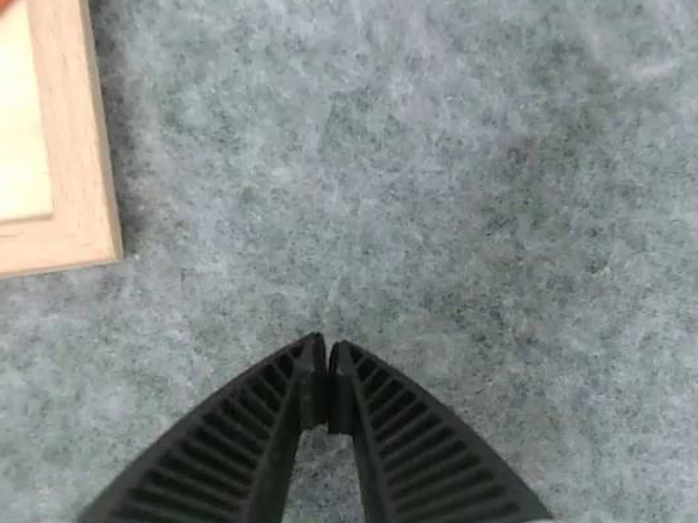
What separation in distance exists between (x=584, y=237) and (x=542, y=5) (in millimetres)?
60

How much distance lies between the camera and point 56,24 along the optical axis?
4.81 inches

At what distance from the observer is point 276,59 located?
0.140 metres

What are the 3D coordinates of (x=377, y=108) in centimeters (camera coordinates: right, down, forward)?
(0.7, -3.7, 14.3)

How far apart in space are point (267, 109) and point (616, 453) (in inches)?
4.75

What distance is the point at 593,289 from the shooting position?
0.150 m

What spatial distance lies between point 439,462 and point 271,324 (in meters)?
0.056

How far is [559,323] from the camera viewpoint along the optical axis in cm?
14.8

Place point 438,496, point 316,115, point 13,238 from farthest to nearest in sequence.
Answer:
point 316,115 → point 13,238 → point 438,496

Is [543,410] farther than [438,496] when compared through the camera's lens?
Yes

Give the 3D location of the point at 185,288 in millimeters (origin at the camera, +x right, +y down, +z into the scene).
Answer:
(-37, 6, 134)

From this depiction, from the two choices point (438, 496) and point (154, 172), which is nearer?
point (438, 496)

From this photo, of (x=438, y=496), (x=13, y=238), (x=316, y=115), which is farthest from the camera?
(x=316, y=115)

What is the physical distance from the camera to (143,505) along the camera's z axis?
8.3cm

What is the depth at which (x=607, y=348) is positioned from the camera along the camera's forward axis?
5.89 inches

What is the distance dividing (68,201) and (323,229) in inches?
2.14

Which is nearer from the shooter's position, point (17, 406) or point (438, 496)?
point (438, 496)

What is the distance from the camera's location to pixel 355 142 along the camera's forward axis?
142 millimetres

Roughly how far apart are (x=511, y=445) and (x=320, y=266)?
0.064m

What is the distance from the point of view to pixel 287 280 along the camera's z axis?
0.451 feet

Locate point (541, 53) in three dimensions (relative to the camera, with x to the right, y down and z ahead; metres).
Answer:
(0.049, -0.053, 0.150)

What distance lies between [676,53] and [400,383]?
0.119 metres

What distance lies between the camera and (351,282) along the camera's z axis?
0.458ft
